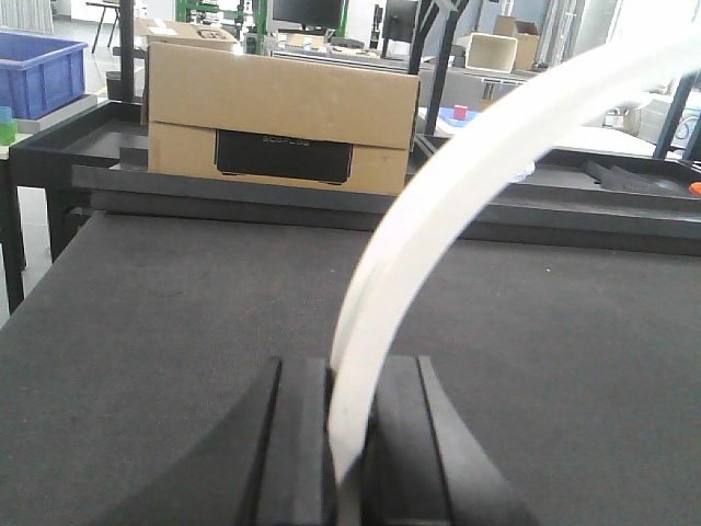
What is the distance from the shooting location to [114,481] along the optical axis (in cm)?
45.8

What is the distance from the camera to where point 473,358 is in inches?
27.21

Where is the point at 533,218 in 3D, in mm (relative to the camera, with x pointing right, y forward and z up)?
(374, 1040, 39)

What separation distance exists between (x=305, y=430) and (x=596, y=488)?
0.55 meters

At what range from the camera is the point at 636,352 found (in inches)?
29.70

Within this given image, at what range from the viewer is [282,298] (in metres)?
0.76

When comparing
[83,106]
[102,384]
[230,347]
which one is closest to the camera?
[102,384]

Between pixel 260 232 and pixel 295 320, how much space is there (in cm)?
27.7

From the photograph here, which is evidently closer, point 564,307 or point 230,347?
point 230,347

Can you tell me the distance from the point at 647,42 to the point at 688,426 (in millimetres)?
688

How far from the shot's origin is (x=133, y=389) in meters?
0.56

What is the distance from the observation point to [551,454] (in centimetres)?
55.5

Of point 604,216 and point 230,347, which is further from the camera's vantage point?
point 604,216

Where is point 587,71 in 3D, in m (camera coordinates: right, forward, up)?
(0.038, 0.084, 0.026)

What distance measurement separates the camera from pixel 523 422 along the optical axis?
1.948 feet

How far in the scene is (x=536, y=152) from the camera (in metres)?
0.09

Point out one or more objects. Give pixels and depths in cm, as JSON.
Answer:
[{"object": "white pipe", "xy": [433, 202], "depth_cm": 8.6}, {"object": "box", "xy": [279, 122], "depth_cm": 93.9}, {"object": "blue bin", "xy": [38, 71], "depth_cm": 145.6}]
